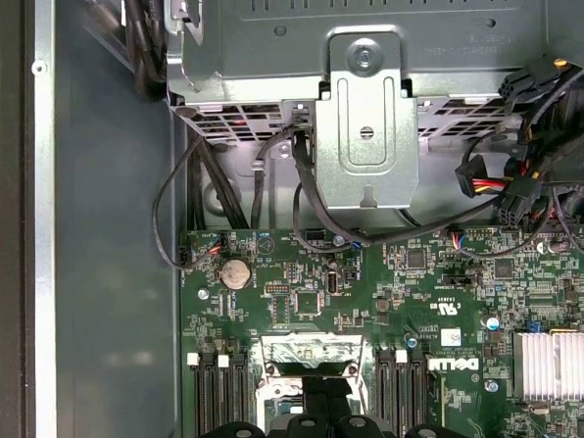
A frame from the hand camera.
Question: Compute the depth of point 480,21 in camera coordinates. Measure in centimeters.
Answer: 18.5 cm

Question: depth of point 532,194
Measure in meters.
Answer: 0.177 m

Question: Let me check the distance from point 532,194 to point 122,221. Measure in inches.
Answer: 7.7 in

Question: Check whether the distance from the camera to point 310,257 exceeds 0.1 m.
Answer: yes

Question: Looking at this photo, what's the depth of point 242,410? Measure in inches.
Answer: 10.3 in

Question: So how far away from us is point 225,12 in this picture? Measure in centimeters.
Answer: 18.8 cm

